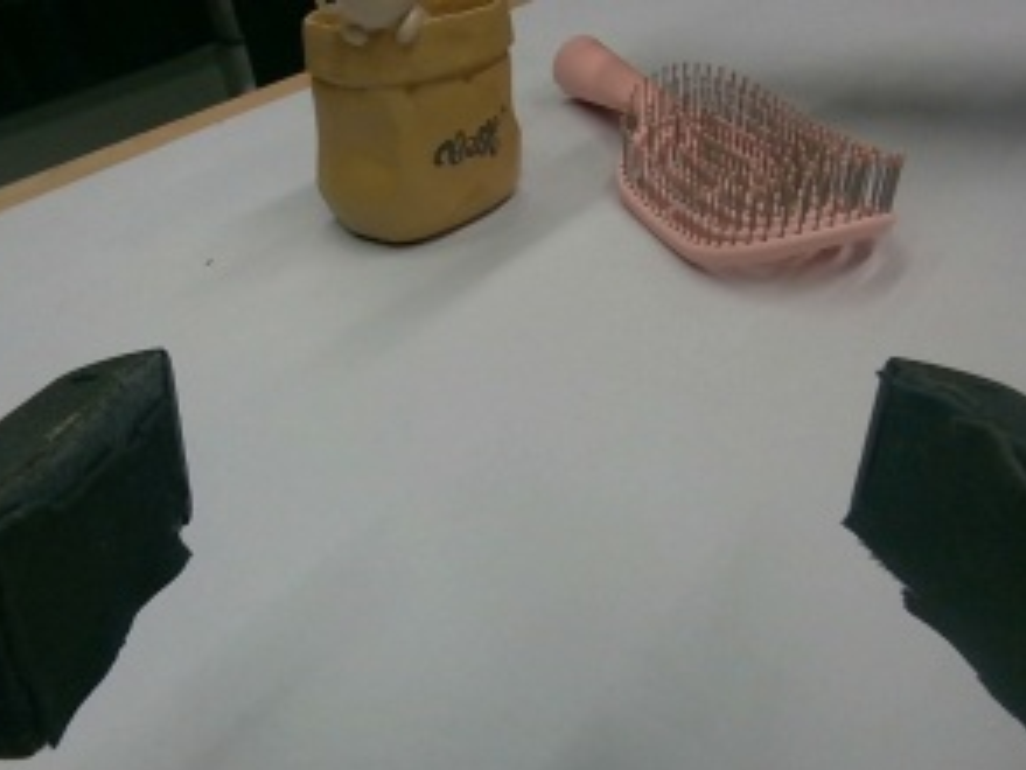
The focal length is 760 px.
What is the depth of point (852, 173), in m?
0.27
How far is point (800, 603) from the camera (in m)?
0.16
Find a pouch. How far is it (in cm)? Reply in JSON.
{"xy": [414, 134], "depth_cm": 27.0}
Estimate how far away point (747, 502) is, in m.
0.18
